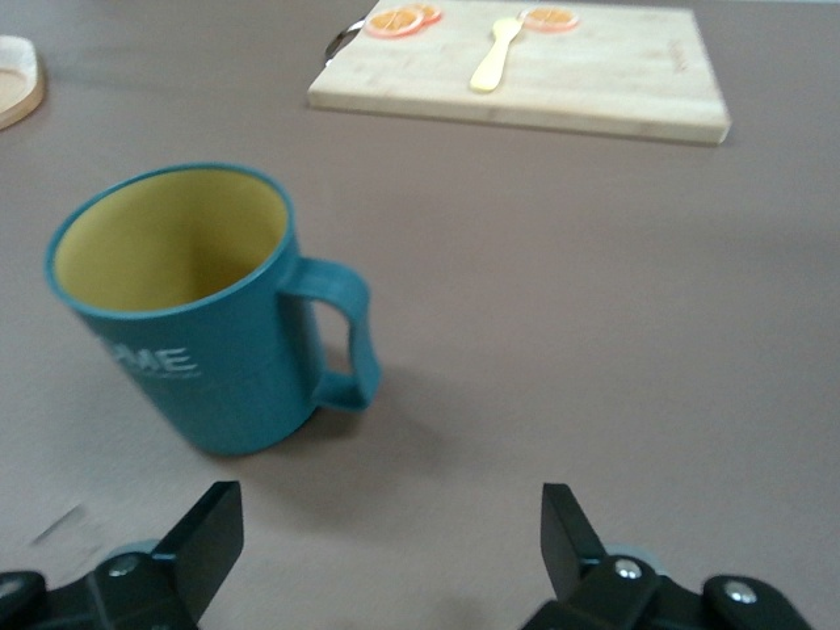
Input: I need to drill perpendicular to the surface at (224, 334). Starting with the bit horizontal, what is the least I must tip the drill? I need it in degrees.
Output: about 2°
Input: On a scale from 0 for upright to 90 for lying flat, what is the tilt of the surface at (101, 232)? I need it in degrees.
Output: about 3°
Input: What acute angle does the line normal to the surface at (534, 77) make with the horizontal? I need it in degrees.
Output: about 89°
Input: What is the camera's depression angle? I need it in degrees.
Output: about 49°
